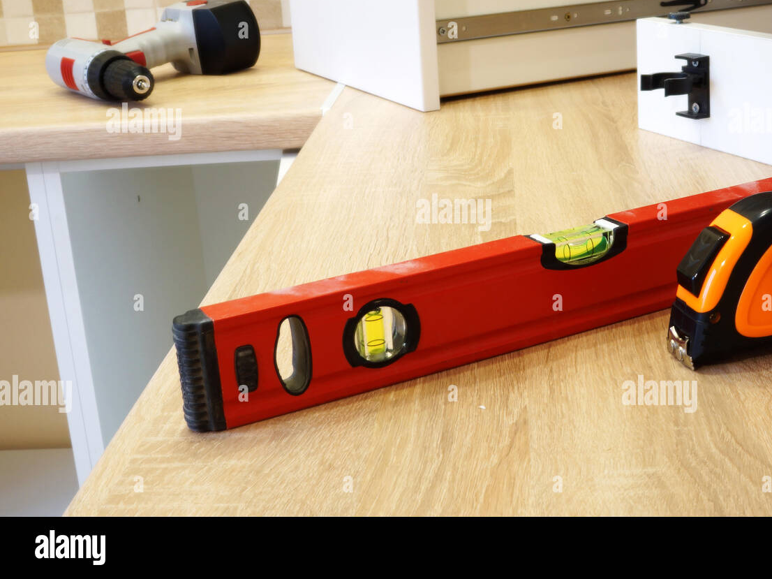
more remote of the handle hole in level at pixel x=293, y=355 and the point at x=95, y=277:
point at x=95, y=277
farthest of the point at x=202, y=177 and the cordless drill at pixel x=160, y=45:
point at x=202, y=177
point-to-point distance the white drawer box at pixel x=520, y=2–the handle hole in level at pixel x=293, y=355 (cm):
51.6
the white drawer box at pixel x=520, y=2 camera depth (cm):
107.9
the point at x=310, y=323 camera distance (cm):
63.3
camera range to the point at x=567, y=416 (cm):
62.5
